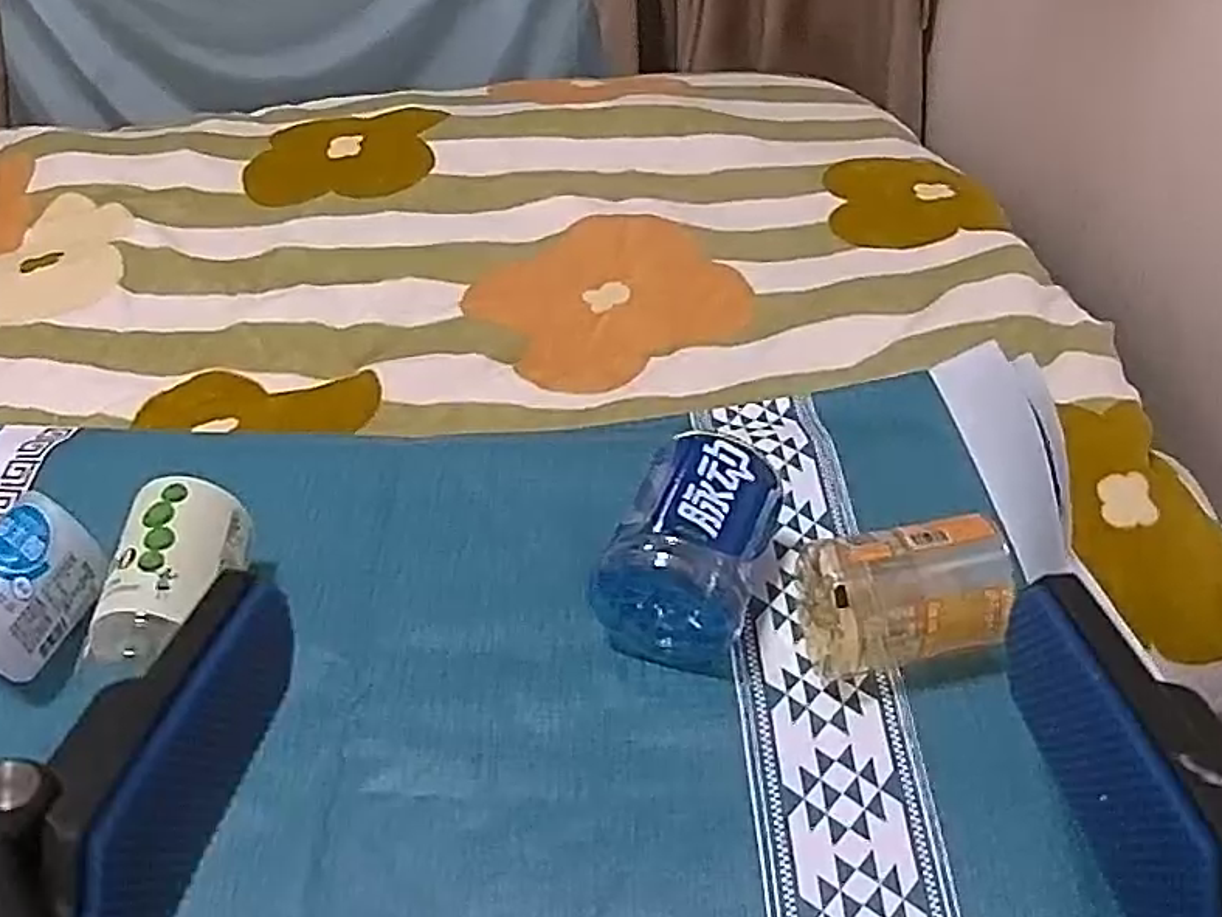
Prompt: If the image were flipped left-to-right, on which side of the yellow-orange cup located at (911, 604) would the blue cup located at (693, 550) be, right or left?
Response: right

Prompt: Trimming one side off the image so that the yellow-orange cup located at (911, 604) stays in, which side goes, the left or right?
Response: left

